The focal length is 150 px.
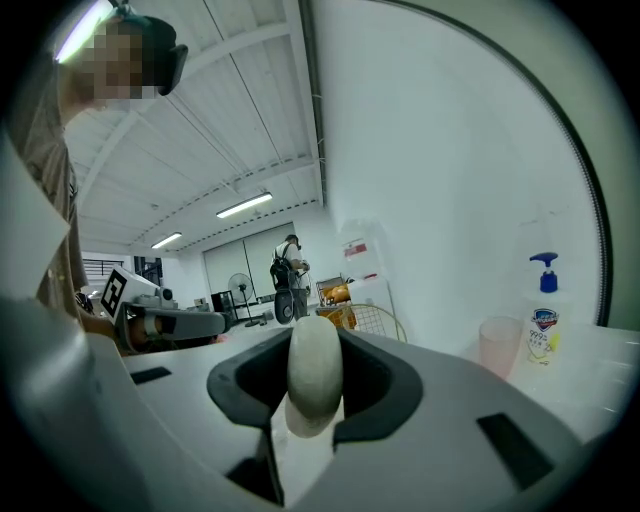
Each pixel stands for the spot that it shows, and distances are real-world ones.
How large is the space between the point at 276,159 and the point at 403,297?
8.873 ft

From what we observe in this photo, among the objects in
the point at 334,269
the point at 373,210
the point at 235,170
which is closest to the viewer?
the point at 373,210

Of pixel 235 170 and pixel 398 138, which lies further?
pixel 235 170

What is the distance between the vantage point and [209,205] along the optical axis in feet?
8.681

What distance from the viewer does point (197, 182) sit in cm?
210.2

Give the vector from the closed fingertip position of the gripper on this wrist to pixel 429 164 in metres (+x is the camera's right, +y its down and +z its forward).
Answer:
(0.367, -0.345, 0.279)

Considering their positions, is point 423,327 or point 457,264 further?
point 423,327

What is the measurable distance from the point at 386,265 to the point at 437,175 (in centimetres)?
76.5

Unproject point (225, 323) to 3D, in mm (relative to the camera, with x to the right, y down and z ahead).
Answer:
(-112, 83, 153)

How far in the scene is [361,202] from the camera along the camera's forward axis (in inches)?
49.38

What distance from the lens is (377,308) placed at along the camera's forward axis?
3.185 feet

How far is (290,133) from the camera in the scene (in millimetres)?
1834

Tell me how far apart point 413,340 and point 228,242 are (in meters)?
5.552

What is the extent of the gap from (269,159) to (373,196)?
2.155 meters

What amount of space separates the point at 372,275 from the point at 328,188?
8.331 feet

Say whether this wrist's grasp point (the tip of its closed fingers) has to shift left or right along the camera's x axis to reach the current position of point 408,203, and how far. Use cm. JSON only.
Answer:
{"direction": "right", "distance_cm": 39.7}

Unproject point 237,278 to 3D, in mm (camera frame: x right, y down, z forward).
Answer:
(-2390, 728, 4044)

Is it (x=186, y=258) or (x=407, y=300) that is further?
(x=186, y=258)

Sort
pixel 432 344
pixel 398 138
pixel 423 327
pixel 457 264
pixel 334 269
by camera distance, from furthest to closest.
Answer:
1. pixel 334 269
2. pixel 423 327
3. pixel 432 344
4. pixel 398 138
5. pixel 457 264

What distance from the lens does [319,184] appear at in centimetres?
319.7

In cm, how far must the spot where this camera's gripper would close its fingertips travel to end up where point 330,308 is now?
186.6

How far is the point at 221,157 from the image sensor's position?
182.4cm

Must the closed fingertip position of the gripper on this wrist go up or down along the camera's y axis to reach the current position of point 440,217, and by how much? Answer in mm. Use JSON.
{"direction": "up", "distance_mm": 175}

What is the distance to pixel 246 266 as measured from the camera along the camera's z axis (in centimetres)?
476.0

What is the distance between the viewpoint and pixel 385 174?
697 millimetres

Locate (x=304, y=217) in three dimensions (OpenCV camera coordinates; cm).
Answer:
(-46.8, -112.7, 460.0)

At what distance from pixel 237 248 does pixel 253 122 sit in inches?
163.52
